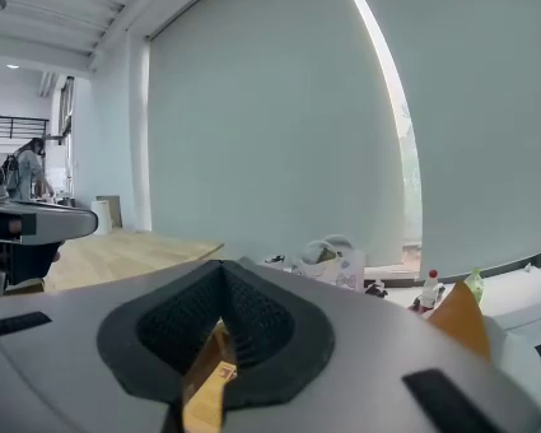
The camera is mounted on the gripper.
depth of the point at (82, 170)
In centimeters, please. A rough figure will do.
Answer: The depth is 195 cm.
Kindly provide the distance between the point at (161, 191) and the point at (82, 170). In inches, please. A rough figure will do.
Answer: Around 77 in, point to point.
